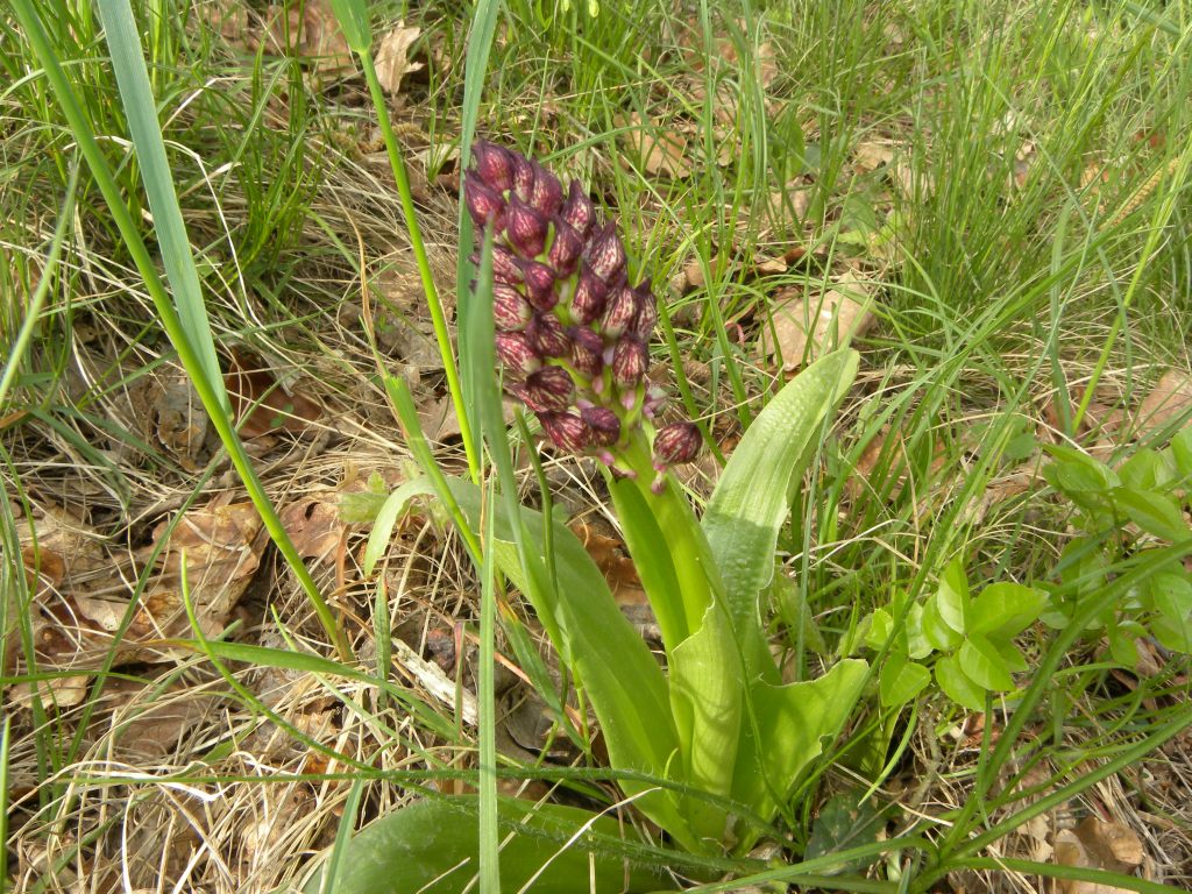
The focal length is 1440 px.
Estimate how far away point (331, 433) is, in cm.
50.8
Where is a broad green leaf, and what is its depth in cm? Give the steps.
Location: (598, 653)
Edge pixels: (455, 479), (695, 843)
Size in the image = √((695 - 455)² + (843 - 479)²) = 436 px
Actual size ≈ 10.9 cm
Depth = focal length × actual size / size in the image = 1440 × 10.9 / 436 = 36.0 cm
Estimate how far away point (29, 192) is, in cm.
49.0
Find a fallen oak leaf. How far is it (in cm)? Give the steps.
Location: (396, 56)
Edge pixels: (387, 92), (404, 21)
Size in the image = √((404 - 387)² + (92 - 21)²) = 73 px
Actual size ≈ 3.2 cm
Depth = focal length × actual size / size in the image = 1440 × 3.2 / 73 = 63.1 cm
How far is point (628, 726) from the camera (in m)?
0.361
